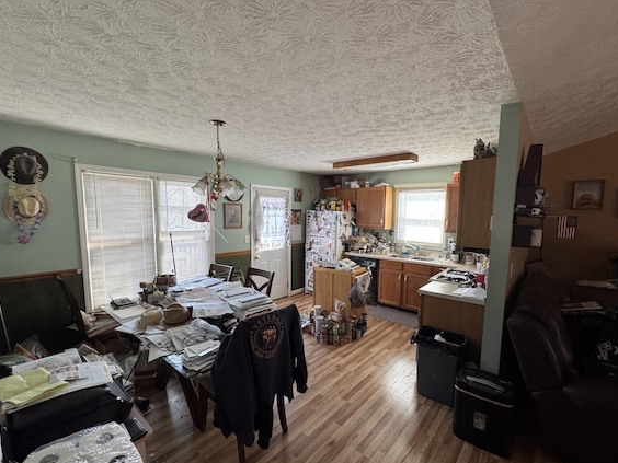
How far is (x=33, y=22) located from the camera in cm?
113

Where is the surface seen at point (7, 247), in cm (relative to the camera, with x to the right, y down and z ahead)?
(-273, 16, 257)

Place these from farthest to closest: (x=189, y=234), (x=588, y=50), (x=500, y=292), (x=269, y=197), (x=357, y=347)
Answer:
1. (x=269, y=197)
2. (x=189, y=234)
3. (x=357, y=347)
4. (x=500, y=292)
5. (x=588, y=50)

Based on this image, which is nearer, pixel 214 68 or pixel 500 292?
pixel 214 68

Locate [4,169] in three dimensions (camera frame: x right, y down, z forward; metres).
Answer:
(-2.68, -0.54, 2.53)

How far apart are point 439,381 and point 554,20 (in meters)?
2.36

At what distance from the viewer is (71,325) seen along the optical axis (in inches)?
112

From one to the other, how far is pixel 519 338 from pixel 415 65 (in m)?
1.72

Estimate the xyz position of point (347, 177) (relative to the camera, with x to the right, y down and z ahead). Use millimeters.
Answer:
(761, -1027, 5409)

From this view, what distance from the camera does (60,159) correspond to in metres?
2.80

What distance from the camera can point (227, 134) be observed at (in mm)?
2738

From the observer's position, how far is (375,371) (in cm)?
269

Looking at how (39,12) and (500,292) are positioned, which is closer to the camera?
(39,12)

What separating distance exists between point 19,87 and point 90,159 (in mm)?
1290

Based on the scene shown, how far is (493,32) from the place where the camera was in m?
1.14

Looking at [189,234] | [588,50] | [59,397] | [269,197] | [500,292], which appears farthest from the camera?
[269,197]

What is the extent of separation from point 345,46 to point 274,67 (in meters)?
0.39

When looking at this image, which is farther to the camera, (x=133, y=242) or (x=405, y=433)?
(x=133, y=242)

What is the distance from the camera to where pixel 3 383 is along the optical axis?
1.05 meters

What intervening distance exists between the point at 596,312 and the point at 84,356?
12.7 ft

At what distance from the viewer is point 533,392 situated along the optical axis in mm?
1675

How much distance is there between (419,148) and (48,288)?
4154 millimetres

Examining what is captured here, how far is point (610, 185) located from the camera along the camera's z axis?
10.3ft
